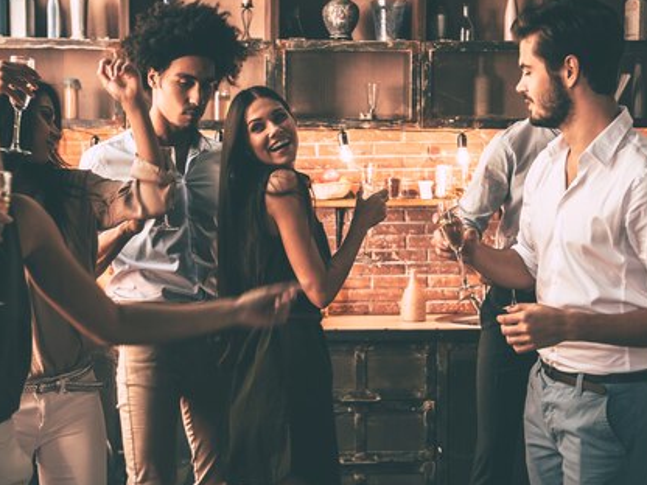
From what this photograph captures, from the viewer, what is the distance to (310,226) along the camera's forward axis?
2.56 m

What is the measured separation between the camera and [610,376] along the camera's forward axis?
2.14 m

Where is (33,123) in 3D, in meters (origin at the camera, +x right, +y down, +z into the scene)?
(-0.75, -0.31, 2.46)

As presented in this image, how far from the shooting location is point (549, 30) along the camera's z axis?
2.35 meters

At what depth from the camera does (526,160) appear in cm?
366

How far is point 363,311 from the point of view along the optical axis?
506cm

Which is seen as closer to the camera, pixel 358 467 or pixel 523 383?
pixel 523 383

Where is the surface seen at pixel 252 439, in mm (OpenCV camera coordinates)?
(-181, 503, 2443)

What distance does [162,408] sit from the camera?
273cm

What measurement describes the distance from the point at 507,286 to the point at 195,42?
53.0 inches

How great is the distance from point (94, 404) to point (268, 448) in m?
0.46

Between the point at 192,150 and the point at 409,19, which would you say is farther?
the point at 409,19

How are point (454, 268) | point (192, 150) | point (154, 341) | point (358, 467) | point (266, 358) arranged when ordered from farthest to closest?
point (454, 268) > point (358, 467) > point (192, 150) > point (266, 358) > point (154, 341)

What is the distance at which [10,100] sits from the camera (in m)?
2.42

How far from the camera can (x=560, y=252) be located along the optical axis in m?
2.26

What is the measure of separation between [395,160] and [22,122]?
9.48ft

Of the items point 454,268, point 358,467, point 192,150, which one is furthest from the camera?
point 454,268

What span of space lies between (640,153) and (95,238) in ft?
4.41

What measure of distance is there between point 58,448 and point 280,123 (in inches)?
41.4

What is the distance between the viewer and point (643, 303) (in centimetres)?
214

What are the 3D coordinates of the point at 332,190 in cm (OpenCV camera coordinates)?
(4, -26, 478)

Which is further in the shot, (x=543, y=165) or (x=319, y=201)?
(x=319, y=201)

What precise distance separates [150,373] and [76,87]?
235cm
